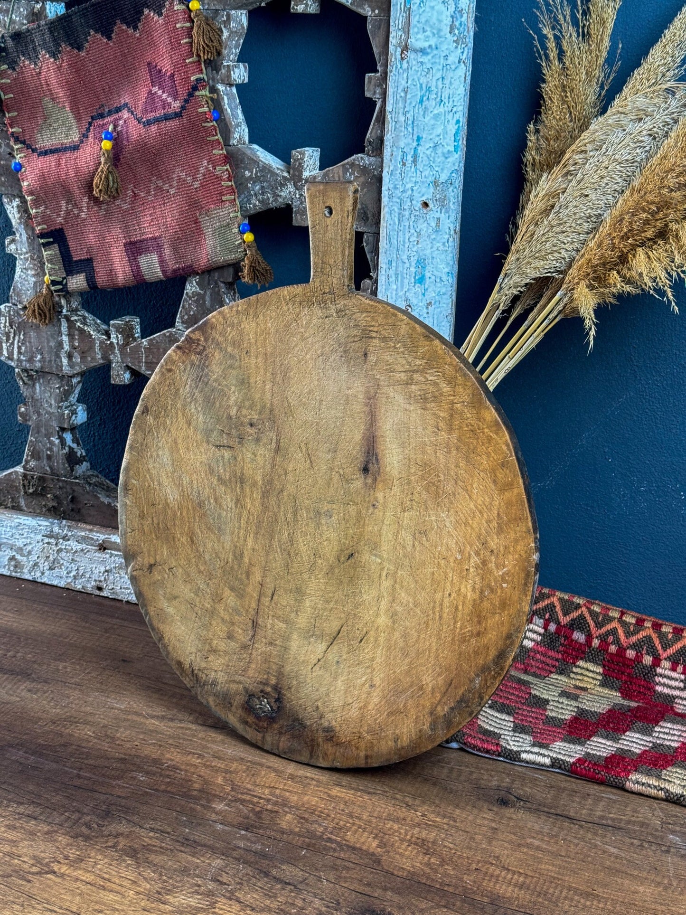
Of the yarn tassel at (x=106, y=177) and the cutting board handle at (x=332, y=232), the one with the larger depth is the yarn tassel.
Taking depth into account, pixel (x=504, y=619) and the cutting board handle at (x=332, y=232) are 329 mm apart.
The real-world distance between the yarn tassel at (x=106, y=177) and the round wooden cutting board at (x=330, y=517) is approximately 445 mm.
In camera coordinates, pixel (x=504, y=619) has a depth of 980 mm.
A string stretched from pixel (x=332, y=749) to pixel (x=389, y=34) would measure 648 mm.
